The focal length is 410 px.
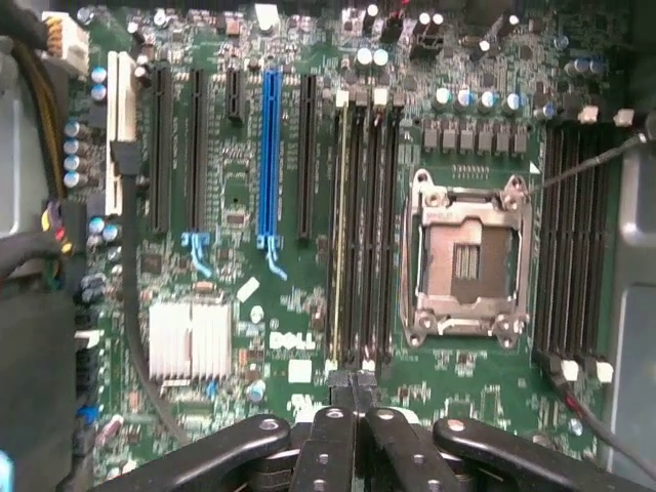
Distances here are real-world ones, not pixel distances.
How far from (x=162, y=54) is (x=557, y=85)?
0.748 ft

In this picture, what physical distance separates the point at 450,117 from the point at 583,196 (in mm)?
91

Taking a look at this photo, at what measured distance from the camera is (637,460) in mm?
185

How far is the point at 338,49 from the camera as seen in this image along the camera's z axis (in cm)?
22.9

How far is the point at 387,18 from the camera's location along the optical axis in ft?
0.707

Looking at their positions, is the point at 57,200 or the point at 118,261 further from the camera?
the point at 118,261

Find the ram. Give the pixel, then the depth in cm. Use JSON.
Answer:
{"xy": [336, 237], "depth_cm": 23.2}

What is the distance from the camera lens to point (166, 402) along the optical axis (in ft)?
0.769

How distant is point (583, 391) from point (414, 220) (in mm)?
149

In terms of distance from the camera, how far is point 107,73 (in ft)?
0.713

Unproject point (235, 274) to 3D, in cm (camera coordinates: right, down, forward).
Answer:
(-5.3, 1.3, 23.3)

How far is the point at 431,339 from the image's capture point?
239 mm

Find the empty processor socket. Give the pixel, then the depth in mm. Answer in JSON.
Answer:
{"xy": [469, 256], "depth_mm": 234}

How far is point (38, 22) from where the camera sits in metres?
0.178

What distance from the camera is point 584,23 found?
0.233 metres

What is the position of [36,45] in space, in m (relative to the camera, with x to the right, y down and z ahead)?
(-0.132, -0.093, 0.181)

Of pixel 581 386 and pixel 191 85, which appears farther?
pixel 581 386

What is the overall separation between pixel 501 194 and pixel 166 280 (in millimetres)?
199
